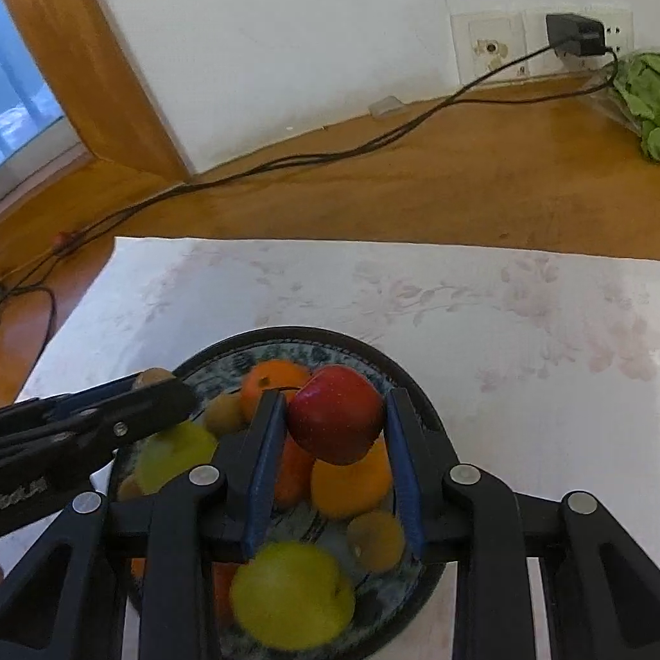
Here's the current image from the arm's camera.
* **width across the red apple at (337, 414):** 2.6 cm
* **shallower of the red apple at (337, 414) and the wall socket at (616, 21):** the red apple
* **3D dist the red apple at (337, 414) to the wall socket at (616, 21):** 55.3 cm
